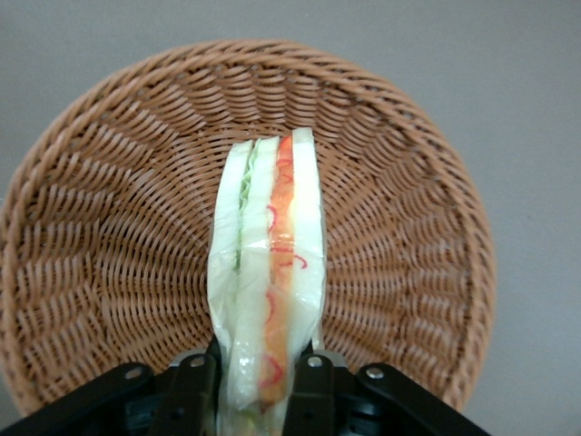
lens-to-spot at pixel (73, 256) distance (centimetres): 23.0
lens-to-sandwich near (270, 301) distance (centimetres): 13.6
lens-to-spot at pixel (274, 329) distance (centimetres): 13.3
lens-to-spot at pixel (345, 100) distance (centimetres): 20.7
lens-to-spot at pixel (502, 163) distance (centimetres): 26.8
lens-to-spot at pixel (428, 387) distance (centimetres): 22.6
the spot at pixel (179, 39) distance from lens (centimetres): 24.7
